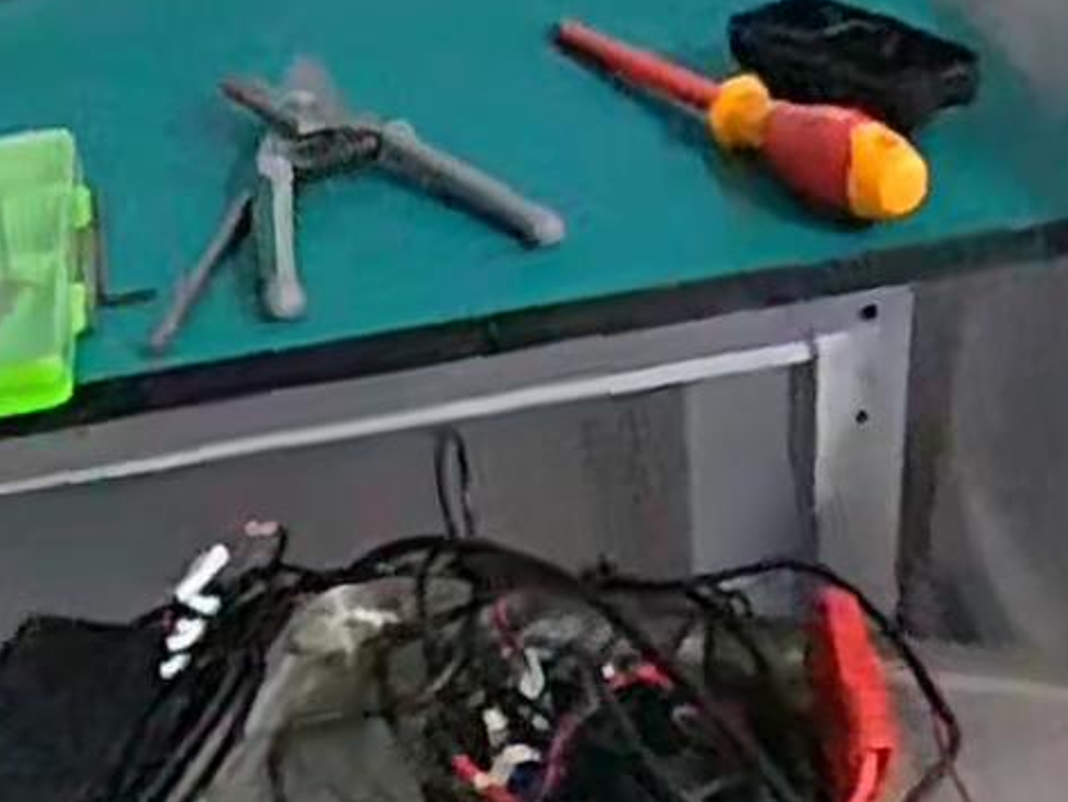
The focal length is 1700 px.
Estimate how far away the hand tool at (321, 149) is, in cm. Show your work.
Edges: (146, 338), (563, 221)
True size across the view ≈ 16.8 cm
Apparent size = √((563 - 146)² + (338 - 221)²) = 433 px
Depth = focal length · true size / apparent size = 1700 · 16.8 / 433 = 66.0 cm
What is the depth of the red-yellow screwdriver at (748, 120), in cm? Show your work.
Edges: (553, 39), (929, 165)
True size across the view ≈ 15.8 cm
Apparent size = √((929 - 553)² + (165 - 39)²) = 397 px
Depth = focal length · true size / apparent size = 1700 · 15.8 / 397 = 67.7 cm
